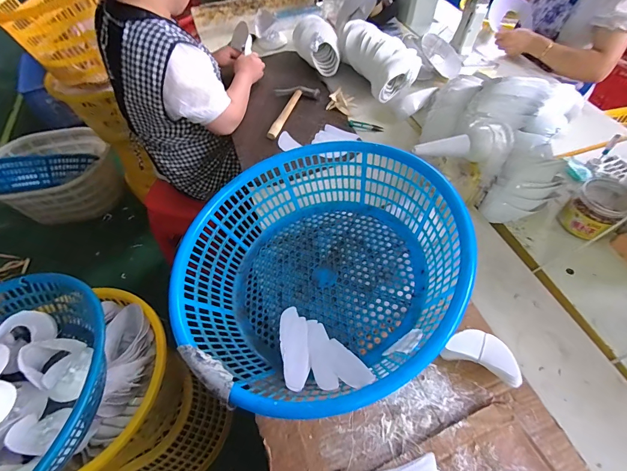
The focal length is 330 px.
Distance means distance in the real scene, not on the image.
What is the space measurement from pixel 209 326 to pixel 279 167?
1.213 ft

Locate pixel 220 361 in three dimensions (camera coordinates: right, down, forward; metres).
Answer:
(-0.150, 0.202, 0.536)

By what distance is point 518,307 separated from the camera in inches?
25.65

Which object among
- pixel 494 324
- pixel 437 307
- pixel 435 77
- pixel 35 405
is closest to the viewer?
pixel 437 307

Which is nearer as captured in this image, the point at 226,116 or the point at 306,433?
the point at 306,433

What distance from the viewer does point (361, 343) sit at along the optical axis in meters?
0.590

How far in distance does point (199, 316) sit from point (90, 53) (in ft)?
3.757

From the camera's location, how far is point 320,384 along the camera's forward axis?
51.0 cm

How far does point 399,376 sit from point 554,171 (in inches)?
24.18

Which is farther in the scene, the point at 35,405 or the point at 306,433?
the point at 35,405

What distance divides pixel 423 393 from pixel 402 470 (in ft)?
0.381

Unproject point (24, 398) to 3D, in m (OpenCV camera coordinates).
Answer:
(-0.609, 0.343, 0.705)

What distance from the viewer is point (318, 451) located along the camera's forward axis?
1.701 feet

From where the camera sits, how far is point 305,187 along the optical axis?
0.786m

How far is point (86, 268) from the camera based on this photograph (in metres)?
1.658

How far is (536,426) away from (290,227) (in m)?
0.571

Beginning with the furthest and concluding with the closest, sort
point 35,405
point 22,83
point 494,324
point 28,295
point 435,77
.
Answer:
1. point 22,83
2. point 435,77
3. point 28,295
4. point 35,405
5. point 494,324

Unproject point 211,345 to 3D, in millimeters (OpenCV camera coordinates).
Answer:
(-174, 187, 567)

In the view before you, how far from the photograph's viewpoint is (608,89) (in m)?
1.489

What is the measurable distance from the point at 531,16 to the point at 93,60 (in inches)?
61.10

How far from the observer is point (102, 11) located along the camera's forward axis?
822 millimetres

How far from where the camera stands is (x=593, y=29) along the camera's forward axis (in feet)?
3.469

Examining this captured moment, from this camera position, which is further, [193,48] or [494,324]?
[193,48]
